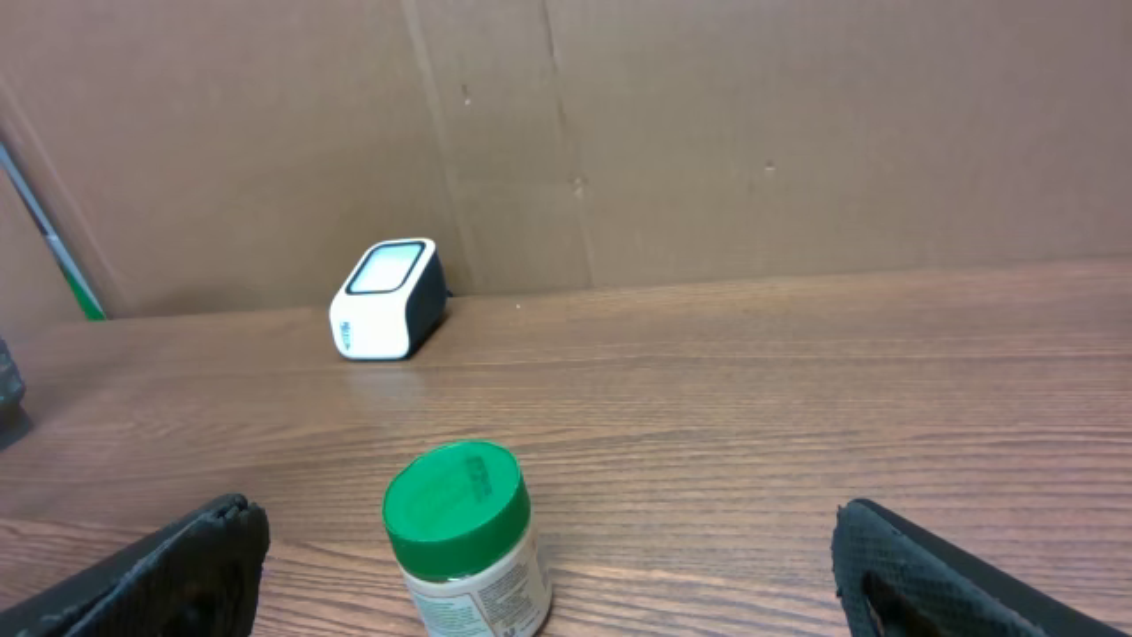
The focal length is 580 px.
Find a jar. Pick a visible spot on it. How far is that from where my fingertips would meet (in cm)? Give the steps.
Where the fingertips would meet: pixel (559, 526), depth ≈ 9.5 cm
Jar: pixel (457, 519), depth ≈ 24.6 cm
Ahead = object depth − fingertip depth = 24.6 − 9.5 = 15.1 cm
Right of the fingertips ≈ -4.4 cm
Down from the fingertips ≈ 5.3 cm
Straight-line distance = √(ahead² + right² + down²) = √(15.1² + (-4.4)² + 5.3²) = 16.6 cm
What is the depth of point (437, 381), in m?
0.531
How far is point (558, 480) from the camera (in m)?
0.380
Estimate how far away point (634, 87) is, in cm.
55.5
